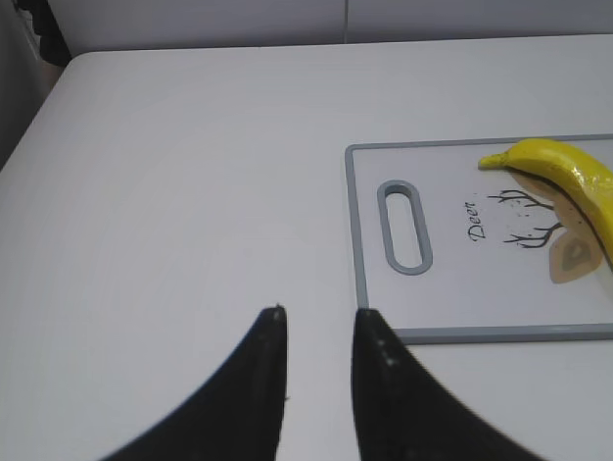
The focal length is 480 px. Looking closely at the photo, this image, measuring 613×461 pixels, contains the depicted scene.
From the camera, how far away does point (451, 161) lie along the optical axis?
19.20 inches

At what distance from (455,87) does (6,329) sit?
20.61 inches

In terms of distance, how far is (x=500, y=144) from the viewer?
0.50 m

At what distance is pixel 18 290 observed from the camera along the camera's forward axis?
0.43 meters

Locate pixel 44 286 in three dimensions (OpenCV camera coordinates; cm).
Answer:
(-22.9, 4.9, 42.7)

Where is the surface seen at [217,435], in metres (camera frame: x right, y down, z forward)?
(-0.012, 0.029, 0.068)

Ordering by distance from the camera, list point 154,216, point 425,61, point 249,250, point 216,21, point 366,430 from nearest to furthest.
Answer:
point 366,430 < point 249,250 < point 154,216 < point 425,61 < point 216,21

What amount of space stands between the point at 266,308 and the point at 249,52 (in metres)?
0.41

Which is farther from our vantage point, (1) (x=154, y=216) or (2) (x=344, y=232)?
(1) (x=154, y=216)

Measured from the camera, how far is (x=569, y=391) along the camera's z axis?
0.34 m

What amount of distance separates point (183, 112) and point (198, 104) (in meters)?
0.02

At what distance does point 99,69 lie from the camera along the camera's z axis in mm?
659

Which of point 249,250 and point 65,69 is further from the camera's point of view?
point 65,69

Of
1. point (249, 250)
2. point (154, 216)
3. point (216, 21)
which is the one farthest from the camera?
point (216, 21)

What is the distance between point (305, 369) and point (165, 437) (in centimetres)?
30.5

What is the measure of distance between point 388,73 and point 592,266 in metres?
0.34

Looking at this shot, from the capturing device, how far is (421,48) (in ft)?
2.09

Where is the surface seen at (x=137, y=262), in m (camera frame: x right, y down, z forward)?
(-0.153, 0.029, 0.438)

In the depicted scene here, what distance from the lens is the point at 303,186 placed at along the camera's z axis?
485 mm

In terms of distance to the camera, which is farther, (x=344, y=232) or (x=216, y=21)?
(x=216, y=21)

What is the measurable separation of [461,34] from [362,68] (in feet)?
0.54

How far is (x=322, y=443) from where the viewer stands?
0.33 m

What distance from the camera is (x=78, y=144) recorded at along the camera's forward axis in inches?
21.87
